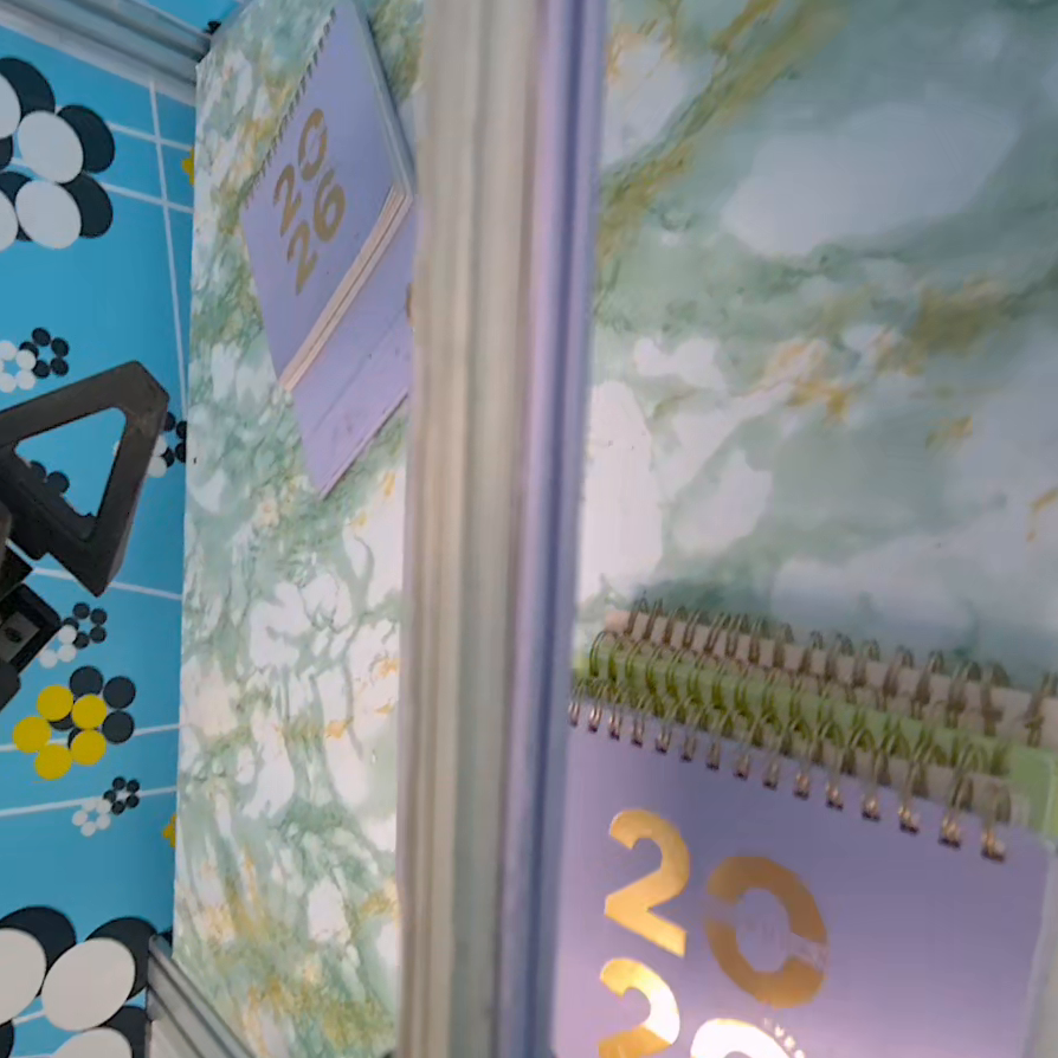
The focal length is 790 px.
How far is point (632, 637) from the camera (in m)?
0.282
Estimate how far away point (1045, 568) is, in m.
0.201
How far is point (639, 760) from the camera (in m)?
0.231
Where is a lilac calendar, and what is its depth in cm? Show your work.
Position in the image: (328, 221)
Edges: (316, 48), (345, 471)
Apparent size = sqrt((345 - 316)^2 + (471 - 48)^2) = 424 px
Real size ≈ 23.2 cm
Depth = focal length * real size / apparent size = 790 * 23.2 / 424 = 43.2 cm
